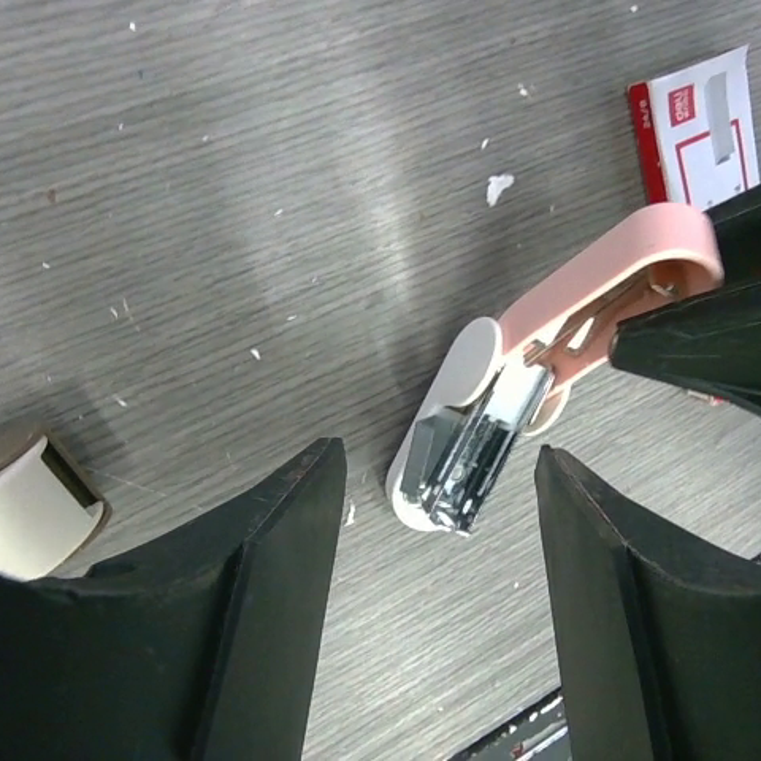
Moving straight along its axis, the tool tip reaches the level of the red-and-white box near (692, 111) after 10.0 cm.
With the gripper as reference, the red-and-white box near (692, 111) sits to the right.
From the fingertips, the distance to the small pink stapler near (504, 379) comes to 2.8 cm.
